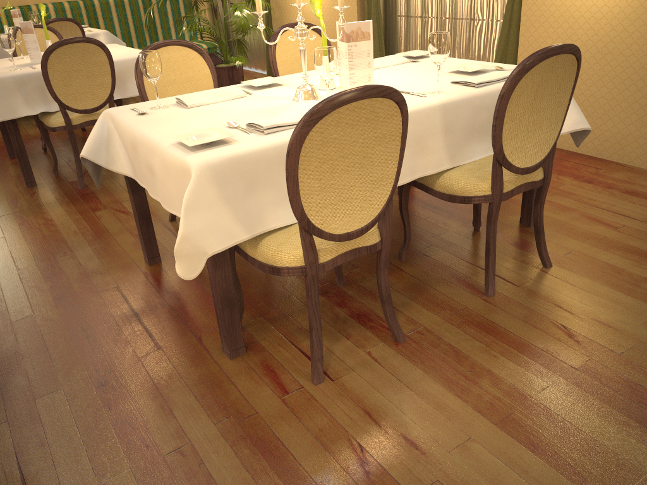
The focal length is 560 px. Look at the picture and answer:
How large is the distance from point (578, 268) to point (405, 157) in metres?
0.96

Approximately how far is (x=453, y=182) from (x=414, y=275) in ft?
1.56

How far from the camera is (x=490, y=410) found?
1.71 meters

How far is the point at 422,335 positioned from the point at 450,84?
1076 millimetres

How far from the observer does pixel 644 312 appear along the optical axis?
82.8 inches

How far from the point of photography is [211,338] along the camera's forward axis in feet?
7.04

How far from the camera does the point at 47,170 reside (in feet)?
13.8

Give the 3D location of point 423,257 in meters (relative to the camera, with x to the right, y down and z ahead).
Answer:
(0.47, 0.07, 2.60)

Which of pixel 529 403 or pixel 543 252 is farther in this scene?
pixel 543 252

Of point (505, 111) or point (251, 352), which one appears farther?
point (251, 352)

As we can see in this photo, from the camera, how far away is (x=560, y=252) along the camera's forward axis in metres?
2.55

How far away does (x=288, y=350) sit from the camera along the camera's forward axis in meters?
2.05

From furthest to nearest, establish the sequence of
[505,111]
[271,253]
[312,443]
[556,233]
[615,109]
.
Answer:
[615,109] > [556,233] > [505,111] > [271,253] > [312,443]

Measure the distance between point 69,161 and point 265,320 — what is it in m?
2.92

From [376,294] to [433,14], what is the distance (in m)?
3.23

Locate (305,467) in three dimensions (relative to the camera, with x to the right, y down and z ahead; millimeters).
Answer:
(-50, 630, 1566)

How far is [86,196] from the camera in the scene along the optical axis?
365cm

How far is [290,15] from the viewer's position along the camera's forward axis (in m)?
6.13

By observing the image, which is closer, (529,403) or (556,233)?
(529,403)

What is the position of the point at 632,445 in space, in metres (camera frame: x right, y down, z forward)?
(0.86, 0.56, 1.56)

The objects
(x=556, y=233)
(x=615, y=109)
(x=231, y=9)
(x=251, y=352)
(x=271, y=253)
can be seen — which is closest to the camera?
(x=271, y=253)

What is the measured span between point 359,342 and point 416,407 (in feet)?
1.24

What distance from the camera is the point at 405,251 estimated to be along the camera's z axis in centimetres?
256
